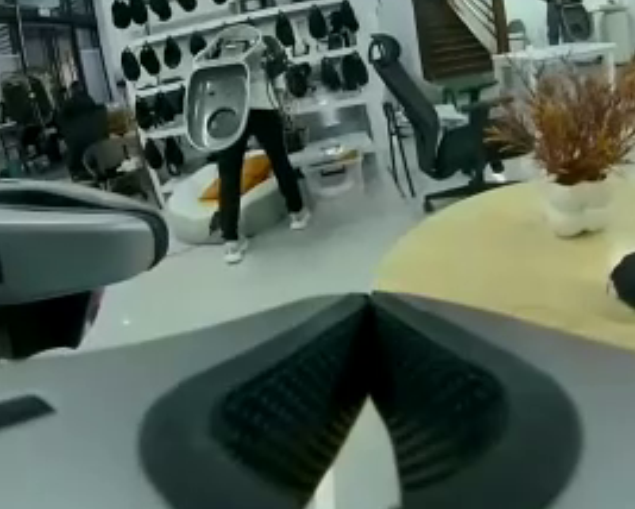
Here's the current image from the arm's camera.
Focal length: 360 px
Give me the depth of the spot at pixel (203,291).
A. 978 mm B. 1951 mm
B
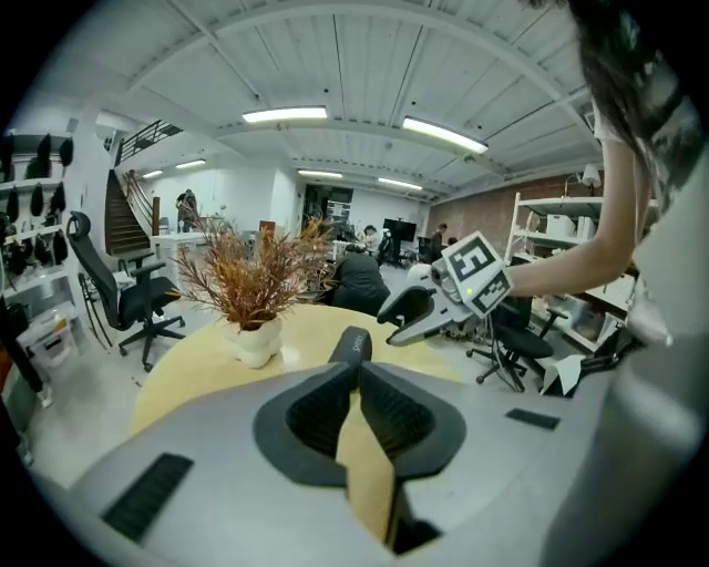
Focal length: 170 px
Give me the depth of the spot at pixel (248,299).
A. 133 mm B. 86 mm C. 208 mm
C
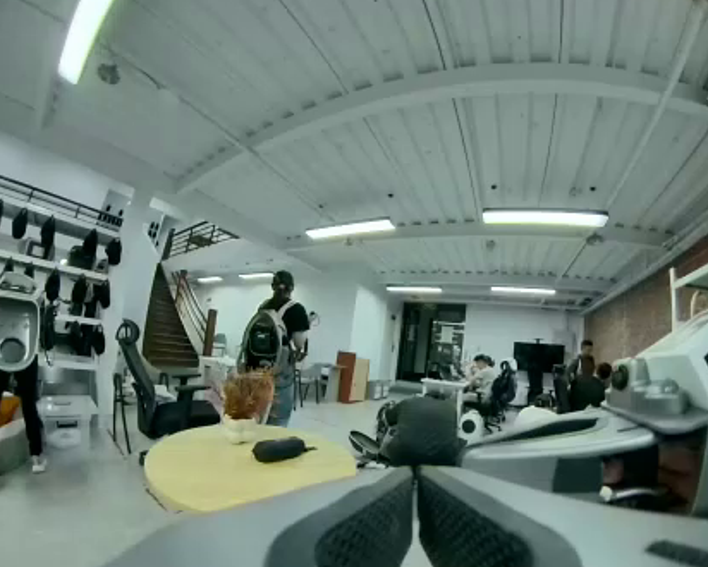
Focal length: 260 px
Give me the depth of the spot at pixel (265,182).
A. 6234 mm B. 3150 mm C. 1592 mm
B
